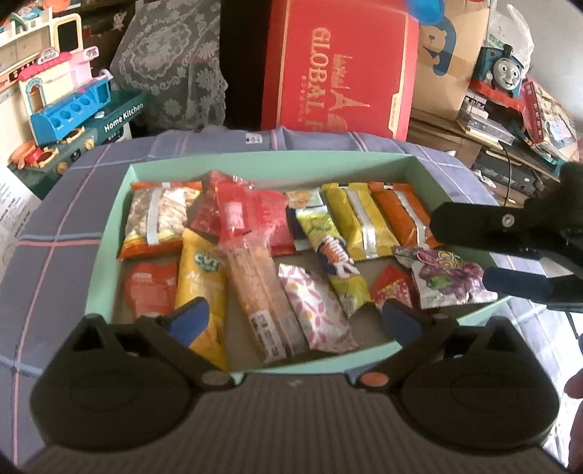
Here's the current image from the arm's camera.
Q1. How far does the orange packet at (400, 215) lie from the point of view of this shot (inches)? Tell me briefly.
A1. 12.3 inches, roughly.

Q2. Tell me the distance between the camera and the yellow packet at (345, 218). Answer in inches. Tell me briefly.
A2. Somewhere near 11.7 inches.

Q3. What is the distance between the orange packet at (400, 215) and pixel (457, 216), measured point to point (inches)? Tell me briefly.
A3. Around 9.0 inches, point to point.

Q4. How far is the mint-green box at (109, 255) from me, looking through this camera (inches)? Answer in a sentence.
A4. Its depth is about 8.1 inches.

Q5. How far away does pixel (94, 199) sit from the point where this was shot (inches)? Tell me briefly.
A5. Around 12.0 inches.

